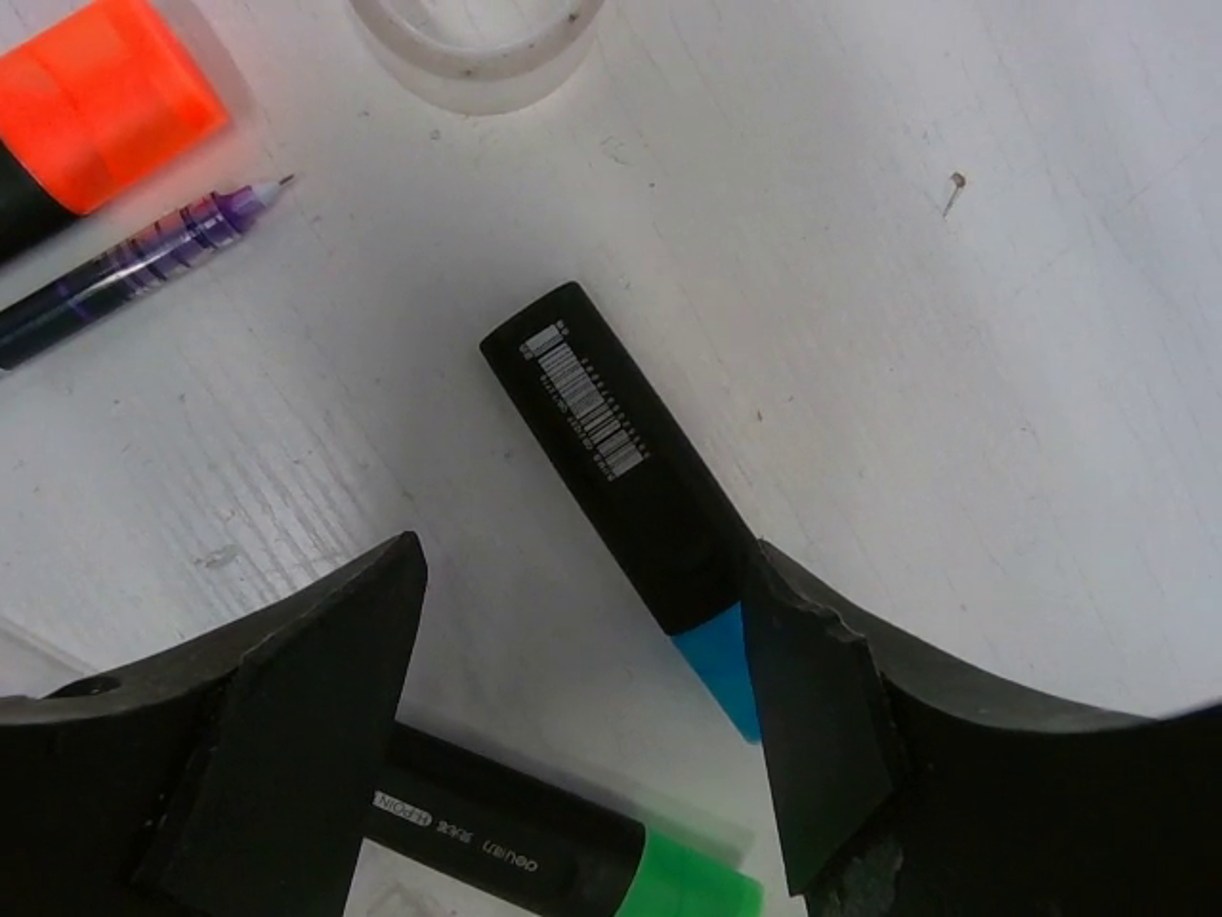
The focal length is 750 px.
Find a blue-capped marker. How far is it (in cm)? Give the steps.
Position in the image: (592, 409)
Edge pixels: (610, 546), (713, 478)
Apparent size = √((713 − 610)² + (546 − 478)²) = 123 px
True size ≈ 2.6 cm
Depth = focal length × true size / apparent size = 750 × 2.6 / 123 = 15.9 cm
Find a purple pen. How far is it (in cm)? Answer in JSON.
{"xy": [184, 239], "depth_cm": 13.8}
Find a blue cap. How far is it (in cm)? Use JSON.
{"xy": [715, 648], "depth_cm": 15.5}
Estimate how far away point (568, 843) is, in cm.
15.9
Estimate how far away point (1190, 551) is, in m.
0.19
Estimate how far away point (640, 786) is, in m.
0.17
